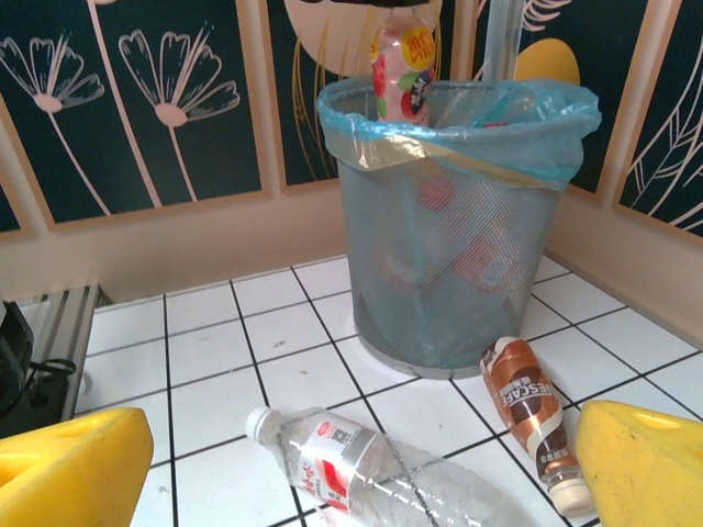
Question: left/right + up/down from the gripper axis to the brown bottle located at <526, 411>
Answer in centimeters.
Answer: 15.7 cm to the right and 21.9 cm down

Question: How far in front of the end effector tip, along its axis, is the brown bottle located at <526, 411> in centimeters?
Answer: 22.5 cm

